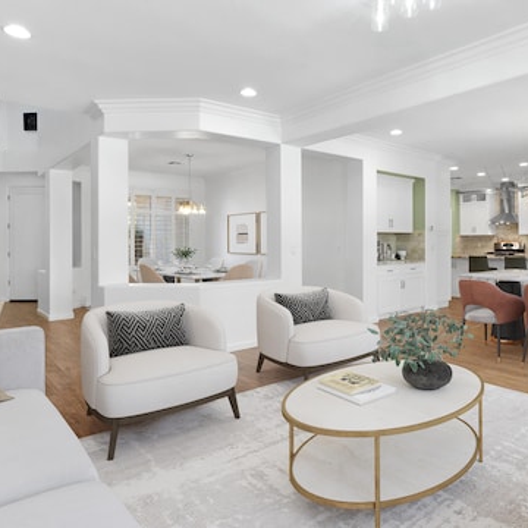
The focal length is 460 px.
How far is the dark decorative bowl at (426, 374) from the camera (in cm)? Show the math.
Opposite edges: (402, 374), (452, 374)
True size ≈ 25.3 cm
Size in pixels = 452 - 402 = 50 px
Distance from the camera = focal length · true size / size in pixels = 460 · 25.3 / 50 = 232.8 cm
